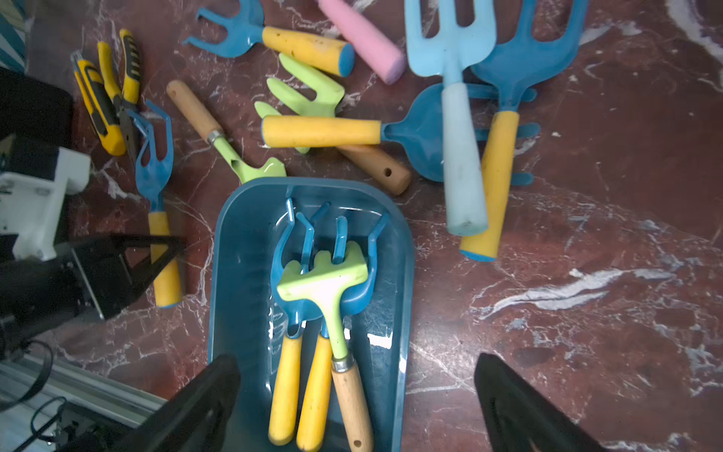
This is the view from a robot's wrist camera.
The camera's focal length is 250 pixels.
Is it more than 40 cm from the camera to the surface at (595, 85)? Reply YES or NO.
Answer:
NO
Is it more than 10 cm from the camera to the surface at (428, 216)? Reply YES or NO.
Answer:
YES
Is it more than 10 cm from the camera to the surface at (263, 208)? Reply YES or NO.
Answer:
YES
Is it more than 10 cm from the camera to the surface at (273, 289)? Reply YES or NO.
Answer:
YES
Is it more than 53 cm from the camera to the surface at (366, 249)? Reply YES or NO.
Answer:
NO
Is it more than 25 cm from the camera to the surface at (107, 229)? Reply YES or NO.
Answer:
YES
